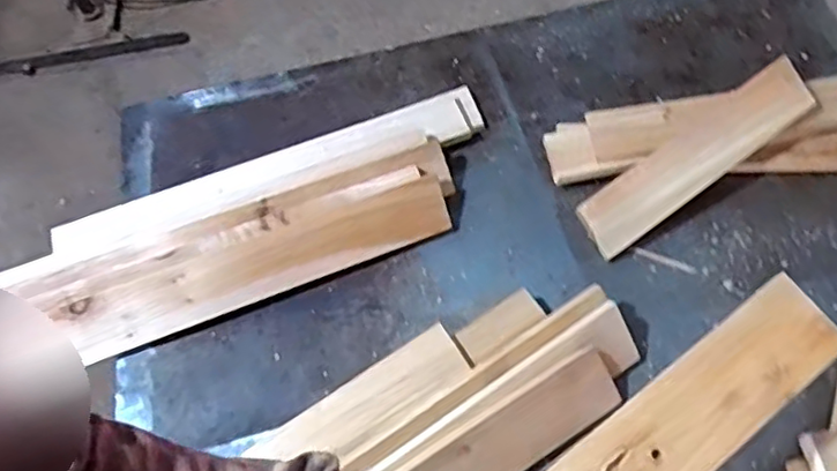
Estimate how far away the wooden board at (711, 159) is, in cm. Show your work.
Edge pixels: (588, 234), (800, 75)
Real size ≈ 30.8 cm
Apparent size = √((800 − 588)² + (234 − 75)²) = 265 px
Focal length ≈ 670 px
Distance = focal length × real size / apparent size = 670 × 30.8 / 265 = 77.9 cm
